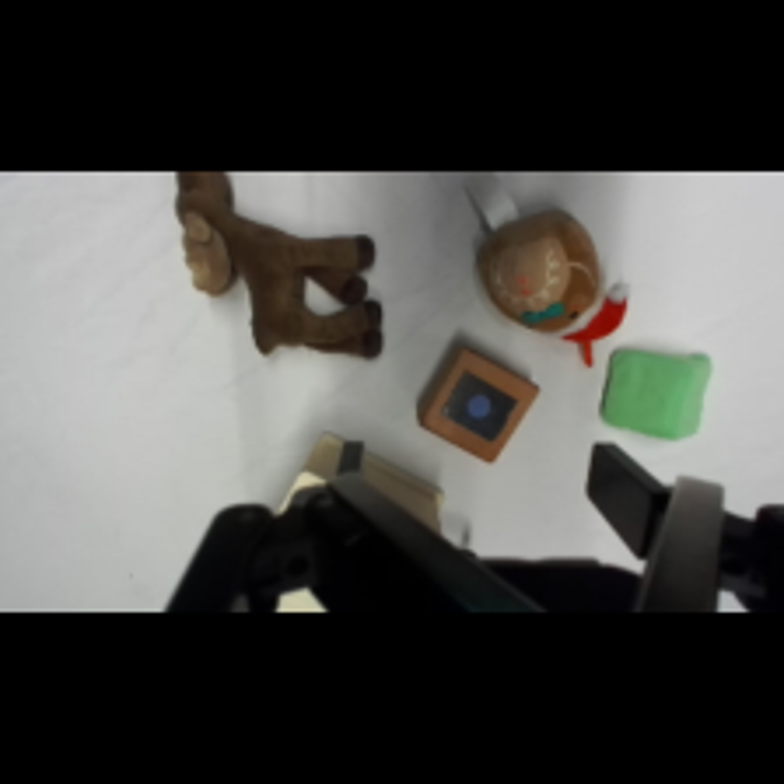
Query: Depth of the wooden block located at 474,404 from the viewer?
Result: roughly 41.5 cm
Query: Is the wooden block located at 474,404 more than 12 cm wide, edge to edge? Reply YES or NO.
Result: NO
